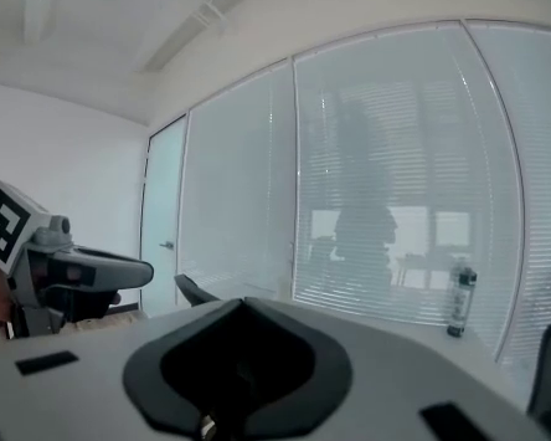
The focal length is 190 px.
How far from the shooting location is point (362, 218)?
2.678 ft

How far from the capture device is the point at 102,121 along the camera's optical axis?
151.6 cm

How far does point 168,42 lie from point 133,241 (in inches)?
101.46

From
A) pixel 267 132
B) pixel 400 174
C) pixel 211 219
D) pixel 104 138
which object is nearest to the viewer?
pixel 400 174

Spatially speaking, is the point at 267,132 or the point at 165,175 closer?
the point at 267,132

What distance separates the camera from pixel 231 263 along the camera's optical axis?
3.931 feet

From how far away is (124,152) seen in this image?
1.799m

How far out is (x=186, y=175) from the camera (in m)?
1.510

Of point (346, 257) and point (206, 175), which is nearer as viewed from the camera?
point (346, 257)

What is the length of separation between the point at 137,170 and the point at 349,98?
242.1 centimetres

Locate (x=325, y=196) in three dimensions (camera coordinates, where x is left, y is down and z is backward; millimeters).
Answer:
(-247, -114, -907)

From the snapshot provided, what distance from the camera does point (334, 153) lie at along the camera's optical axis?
88.5cm

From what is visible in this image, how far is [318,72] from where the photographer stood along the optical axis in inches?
36.23

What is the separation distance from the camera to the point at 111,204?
67.21 inches

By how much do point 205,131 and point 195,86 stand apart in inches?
25.07

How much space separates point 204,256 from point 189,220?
0.347 meters

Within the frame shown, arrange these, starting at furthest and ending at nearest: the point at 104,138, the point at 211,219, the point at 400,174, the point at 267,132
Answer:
the point at 104,138 > the point at 211,219 > the point at 267,132 > the point at 400,174

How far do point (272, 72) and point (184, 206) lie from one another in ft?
4.184

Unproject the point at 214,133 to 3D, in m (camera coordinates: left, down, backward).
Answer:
(0.481, -0.694, -1.348)

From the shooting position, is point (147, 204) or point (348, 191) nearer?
point (348, 191)

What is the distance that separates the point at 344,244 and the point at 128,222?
2342mm

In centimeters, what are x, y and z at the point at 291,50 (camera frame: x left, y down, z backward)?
(-13.6, -114.4, -99.5)

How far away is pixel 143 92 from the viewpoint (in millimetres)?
1900
